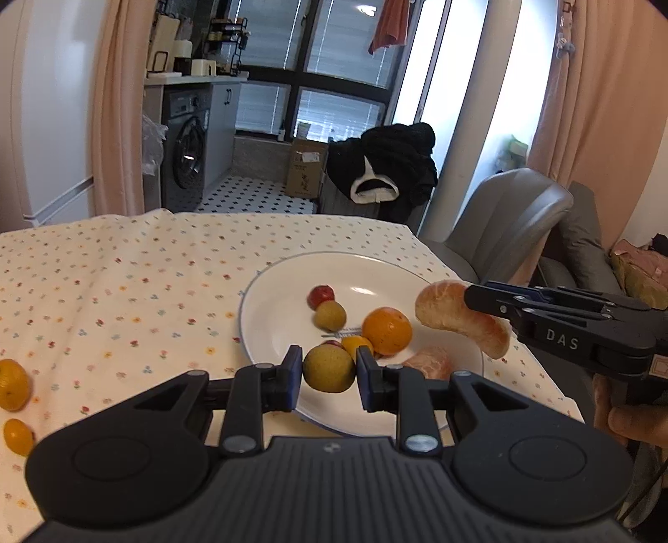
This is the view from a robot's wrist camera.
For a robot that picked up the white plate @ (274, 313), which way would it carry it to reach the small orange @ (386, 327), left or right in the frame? Right.
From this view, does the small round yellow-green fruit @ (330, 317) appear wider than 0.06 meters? No.
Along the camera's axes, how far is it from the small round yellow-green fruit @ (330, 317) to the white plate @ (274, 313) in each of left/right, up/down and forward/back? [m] 0.047 meters to the left, 0.004 meters up, 0.008 meters back.
